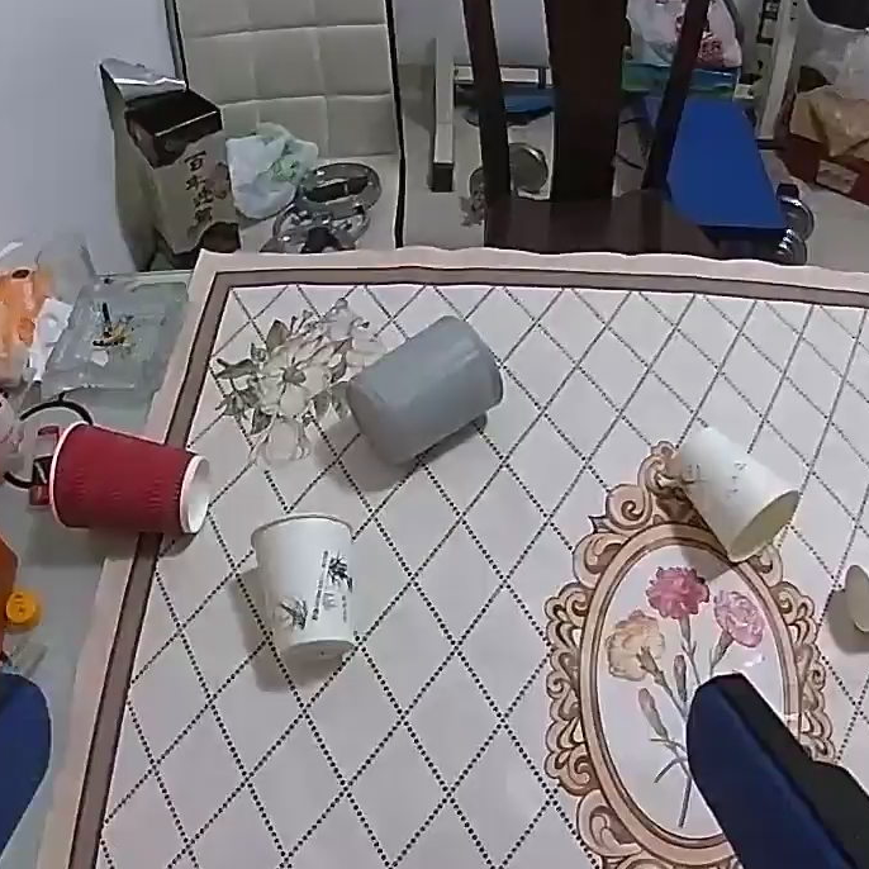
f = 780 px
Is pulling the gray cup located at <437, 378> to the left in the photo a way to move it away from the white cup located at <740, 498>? Yes.
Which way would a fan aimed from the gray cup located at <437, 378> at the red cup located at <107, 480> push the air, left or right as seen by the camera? Left.
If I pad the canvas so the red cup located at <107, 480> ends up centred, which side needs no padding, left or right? Right.
